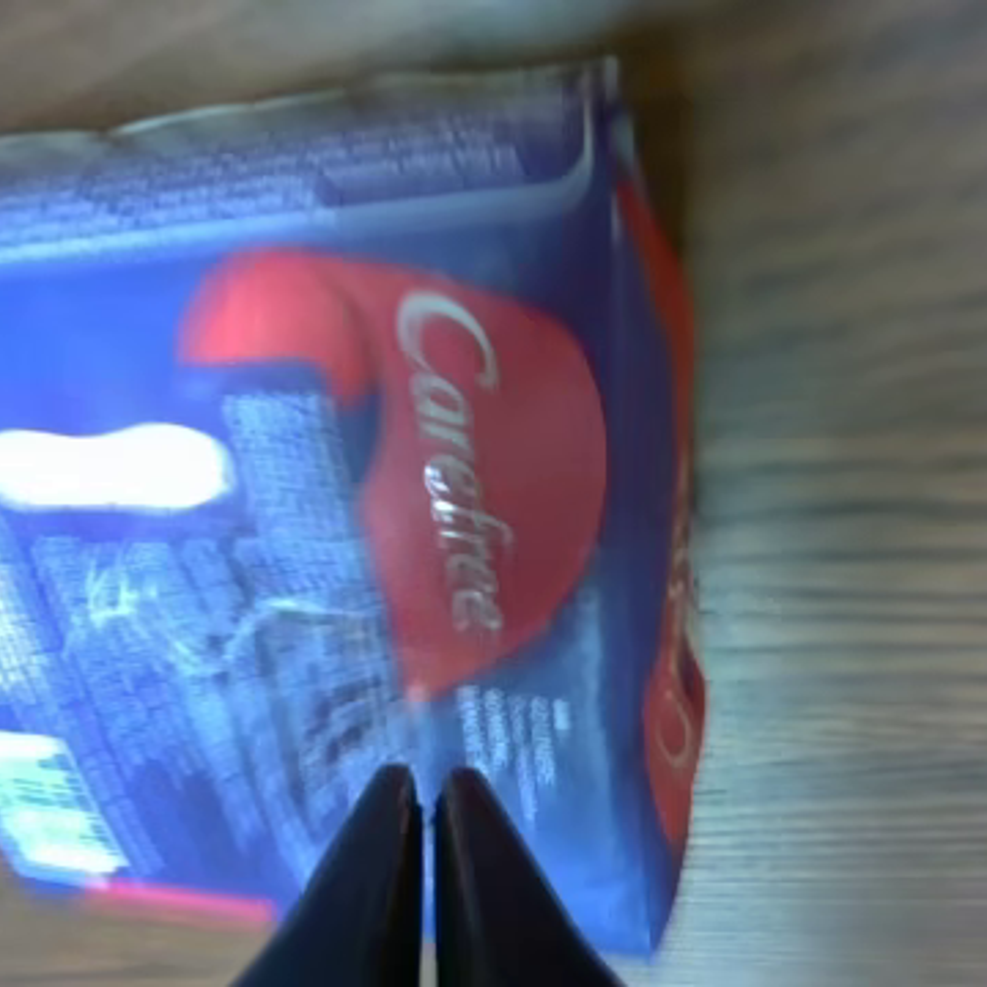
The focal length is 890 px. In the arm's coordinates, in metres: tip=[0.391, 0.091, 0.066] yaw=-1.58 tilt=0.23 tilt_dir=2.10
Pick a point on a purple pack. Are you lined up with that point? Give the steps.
Purple pack: at (215, 379)
Where the gripper would land: (449, 703)
Offset right in the image ≈ -0.025 m
Offset up in the image ≈ 0.040 m
Image right, in the arm's axes = (cos(yaw), sin(yaw)) = (cos(-1.58), sin(-1.58)) = (-0.009, -1.000)
Image up, in the arm's axes = (-sin(yaw), cos(yaw)) = (1.000, -0.009)
Move = offset right × image right + offset up × image up = -0.025 × (-0.009, -1.000) + 0.040 × (1.000, -0.009) = (0.040, 0.025) m
Target = tip + move = (0.391, 0.091) + (0.040, 0.025) = (0.431, 0.116) m
Distance to move = √(0.040² + 0.025²) = 0.047 m
Lined up (within 0.02 m)? 0.047 ≥ 0.02, so no
